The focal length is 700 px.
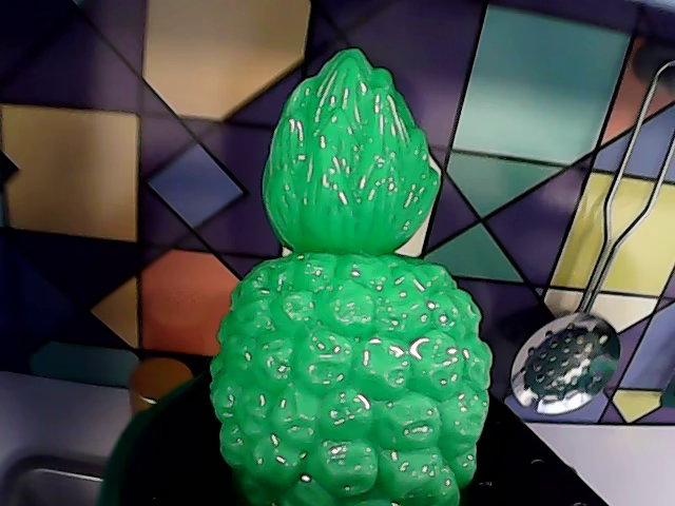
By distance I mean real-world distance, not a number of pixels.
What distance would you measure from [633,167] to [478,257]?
0.08 metres

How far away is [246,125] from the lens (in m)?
0.26

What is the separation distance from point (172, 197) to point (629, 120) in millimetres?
191

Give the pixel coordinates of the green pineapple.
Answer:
(348,359)

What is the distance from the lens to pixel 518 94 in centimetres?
27.0

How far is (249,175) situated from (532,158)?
11.7 centimetres

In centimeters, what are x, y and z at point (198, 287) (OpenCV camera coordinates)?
(-7.1, 1.6, 30.0)

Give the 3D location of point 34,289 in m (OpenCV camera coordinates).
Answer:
(-0.142, 0.017, 0.291)

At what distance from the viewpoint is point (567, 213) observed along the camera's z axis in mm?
304

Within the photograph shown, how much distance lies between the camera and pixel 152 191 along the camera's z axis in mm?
272

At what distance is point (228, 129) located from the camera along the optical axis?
262 mm

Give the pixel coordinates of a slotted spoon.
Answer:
(564, 362)

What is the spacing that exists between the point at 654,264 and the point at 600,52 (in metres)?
0.12

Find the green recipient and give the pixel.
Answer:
(149, 464)

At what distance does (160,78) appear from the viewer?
248 mm

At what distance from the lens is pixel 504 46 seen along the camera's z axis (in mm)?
259

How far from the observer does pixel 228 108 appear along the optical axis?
25.7 centimetres
